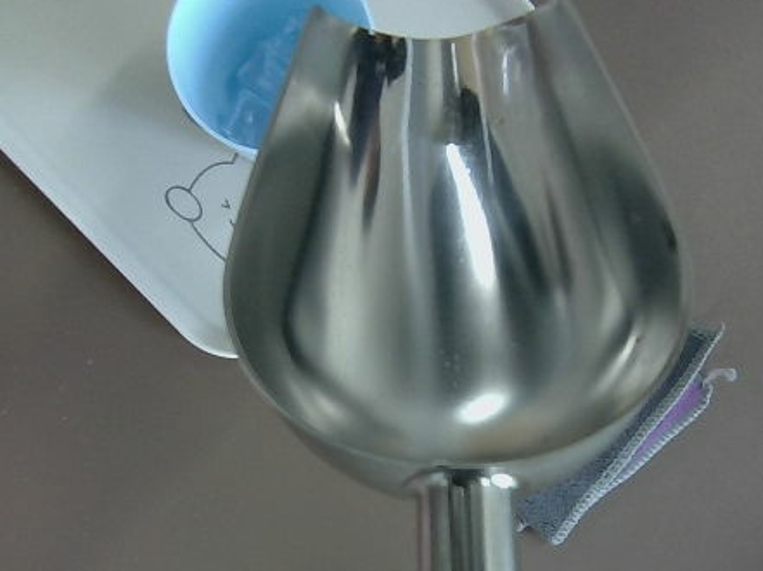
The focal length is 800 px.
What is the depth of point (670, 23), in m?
0.381
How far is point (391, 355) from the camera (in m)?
0.123
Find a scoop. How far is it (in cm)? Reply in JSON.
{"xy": [455, 269], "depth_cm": 12.8}
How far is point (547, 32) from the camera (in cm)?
13.9
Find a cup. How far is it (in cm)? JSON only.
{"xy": [256, 52], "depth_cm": 32.0}
